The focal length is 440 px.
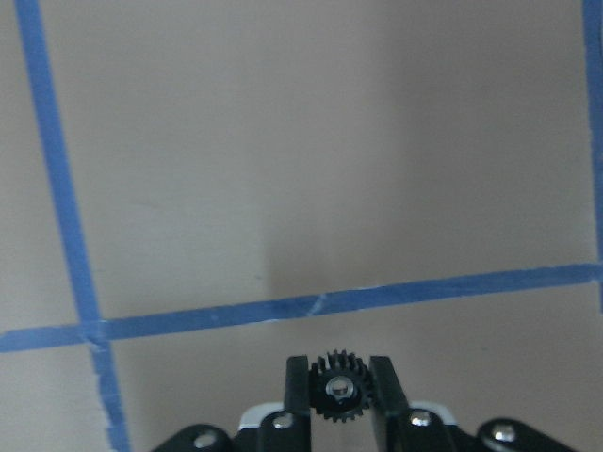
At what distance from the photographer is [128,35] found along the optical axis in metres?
0.188

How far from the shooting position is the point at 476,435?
0.341 feet

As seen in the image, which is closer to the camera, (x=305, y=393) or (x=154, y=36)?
(x=305, y=393)

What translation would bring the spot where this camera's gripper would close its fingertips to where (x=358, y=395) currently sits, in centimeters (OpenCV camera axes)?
(0.4, -0.6, -2.8)

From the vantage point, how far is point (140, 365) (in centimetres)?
20.4

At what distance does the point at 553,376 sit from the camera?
0.211 m

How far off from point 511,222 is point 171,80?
167 mm

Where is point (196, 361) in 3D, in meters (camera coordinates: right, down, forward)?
(-0.050, 0.062, 0.204)

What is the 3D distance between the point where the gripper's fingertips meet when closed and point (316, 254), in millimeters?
61

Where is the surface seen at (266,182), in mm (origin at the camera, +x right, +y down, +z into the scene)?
(-17, -21, 197)

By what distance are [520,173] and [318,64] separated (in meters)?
0.104

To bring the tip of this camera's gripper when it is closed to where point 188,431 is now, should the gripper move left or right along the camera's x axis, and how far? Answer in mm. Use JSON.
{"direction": "left", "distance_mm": 41}

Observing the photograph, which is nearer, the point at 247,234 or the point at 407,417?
the point at 407,417

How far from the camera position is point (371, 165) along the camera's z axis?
0.649 ft

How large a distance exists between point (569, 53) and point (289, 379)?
0.612 feet

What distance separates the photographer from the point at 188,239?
0.198 m

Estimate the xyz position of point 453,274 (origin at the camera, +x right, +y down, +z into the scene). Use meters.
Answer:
(0.070, 0.022, 0.204)

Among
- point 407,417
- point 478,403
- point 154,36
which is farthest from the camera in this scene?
point 478,403

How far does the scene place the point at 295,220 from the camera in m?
0.199

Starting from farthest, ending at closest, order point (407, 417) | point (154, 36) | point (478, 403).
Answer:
point (478, 403) > point (154, 36) > point (407, 417)

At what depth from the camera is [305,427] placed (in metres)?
0.111

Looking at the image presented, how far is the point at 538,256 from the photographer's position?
0.671ft

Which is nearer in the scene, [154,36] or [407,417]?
[407,417]

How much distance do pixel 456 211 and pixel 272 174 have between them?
0.086 meters

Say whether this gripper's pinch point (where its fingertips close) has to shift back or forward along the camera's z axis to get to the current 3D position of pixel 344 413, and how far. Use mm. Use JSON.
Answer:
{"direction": "back", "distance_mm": 27}

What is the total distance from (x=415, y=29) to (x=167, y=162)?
12.4 centimetres

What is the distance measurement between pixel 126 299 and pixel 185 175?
0.063 metres
